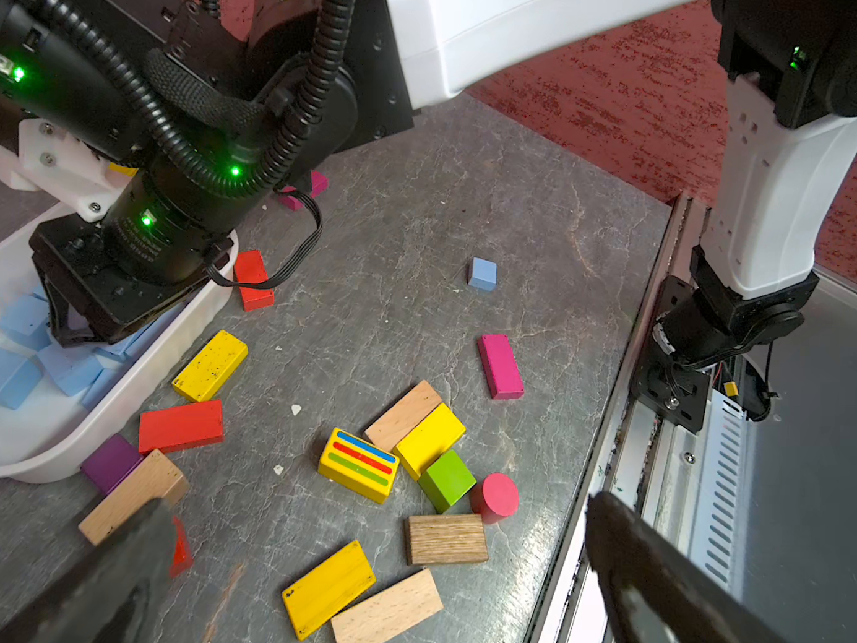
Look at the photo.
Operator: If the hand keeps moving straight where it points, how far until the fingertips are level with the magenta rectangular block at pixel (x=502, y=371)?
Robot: About 26.4 cm along the axis.
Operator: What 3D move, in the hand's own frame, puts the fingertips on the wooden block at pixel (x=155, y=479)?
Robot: The fingertips will meet the wooden block at pixel (x=155, y=479) after a gripper-frame move of 15.7 cm to the left, 16.1 cm down and 13.9 cm forward.
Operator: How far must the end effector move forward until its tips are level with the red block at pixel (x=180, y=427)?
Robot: Something like 18.1 cm.
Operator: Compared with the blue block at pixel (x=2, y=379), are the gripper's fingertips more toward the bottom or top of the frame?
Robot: The gripper's fingertips are nearer the bottom of the frame than the blue block at pixel (x=2, y=379).
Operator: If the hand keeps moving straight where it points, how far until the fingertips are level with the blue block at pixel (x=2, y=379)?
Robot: Approx. 18.4 cm.
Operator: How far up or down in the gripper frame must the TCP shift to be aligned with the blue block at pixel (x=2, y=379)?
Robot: The up/down move of the end effector in its own frame that lines it up with the blue block at pixel (x=2, y=379) is 11.5 cm down.
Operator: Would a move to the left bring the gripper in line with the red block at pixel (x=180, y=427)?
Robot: Yes
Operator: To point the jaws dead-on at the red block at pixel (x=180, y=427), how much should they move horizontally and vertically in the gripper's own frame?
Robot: Aligning the claw with the red block at pixel (x=180, y=427) in the tool frame takes 15.7 cm to the left and 15.9 cm down.
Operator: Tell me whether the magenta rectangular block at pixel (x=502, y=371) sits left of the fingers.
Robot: No
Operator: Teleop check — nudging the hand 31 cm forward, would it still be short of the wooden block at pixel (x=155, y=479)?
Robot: No
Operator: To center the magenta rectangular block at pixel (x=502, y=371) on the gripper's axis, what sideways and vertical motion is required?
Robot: It's 12.0 cm to the right and 17.2 cm down.
